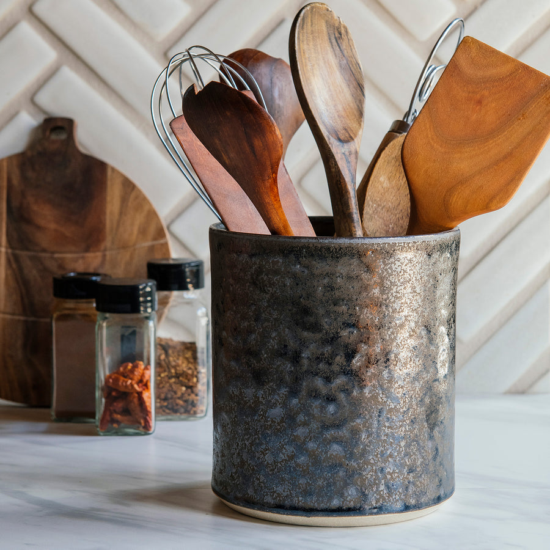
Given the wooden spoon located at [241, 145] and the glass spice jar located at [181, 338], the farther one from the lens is the glass spice jar.
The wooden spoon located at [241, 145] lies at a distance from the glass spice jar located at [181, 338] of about 300 millimeters.
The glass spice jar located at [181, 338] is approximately 39 millimeters in width.
